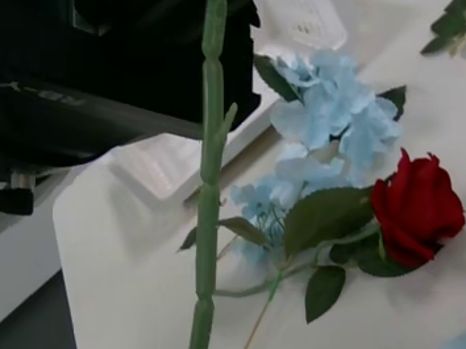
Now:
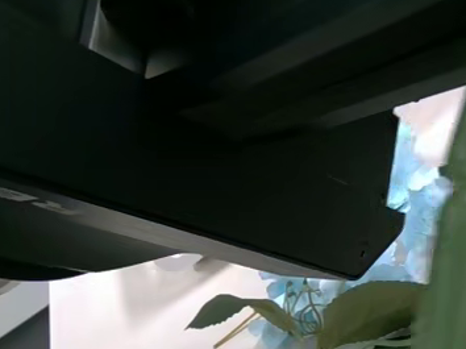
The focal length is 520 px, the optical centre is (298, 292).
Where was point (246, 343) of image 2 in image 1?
[231, 262]
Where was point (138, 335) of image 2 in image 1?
[141, 269]
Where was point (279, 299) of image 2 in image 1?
[252, 220]
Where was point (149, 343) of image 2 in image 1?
[150, 274]
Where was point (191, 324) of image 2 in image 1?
[182, 247]
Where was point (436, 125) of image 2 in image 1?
[383, 52]
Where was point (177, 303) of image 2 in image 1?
[170, 239]
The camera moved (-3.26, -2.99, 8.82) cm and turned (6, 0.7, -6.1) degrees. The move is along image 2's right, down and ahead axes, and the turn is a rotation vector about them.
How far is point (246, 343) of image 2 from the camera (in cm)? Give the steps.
Match in image 1: (231, 262)
Lens distortion: small
With the camera's turn undone = (231, 262) rotated by (-6, -0.7, 6.1) degrees = (225, 309)
Disparity in y = 309 − 343 = -34 px
Pixels from centre = 309 − 292 = 17 px
Depth = (focal length × move down − pixels from centre × move ahead) ÷ disparity = (520 × (-2.99) − 17 × 8.82) ÷ (-34) = (-1554.8 − 149.94) ÷ (-34) = -1704.74 ÷ (-34) = 50.1 cm
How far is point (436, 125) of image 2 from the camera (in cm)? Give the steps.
Match in image 1: (383, 52)
Lens distortion: small
With the camera's turn undone = (383, 52) rotated by (-6, -0.7, 6.1) degrees = (394, 125)
Disparity in x = 394 − 436 = -42 px
Pixels from centre = 394 − 298 = 96 px
Depth = (focal length × move right − pixels from centre × move ahead) ÷ disparity = (520 × (-3.26) − 96 × 8.82) ÷ (-42) = (-1695.2 − 846.72) ÷ (-42) = -2541.92 ÷ (-42) = 60.5 cm
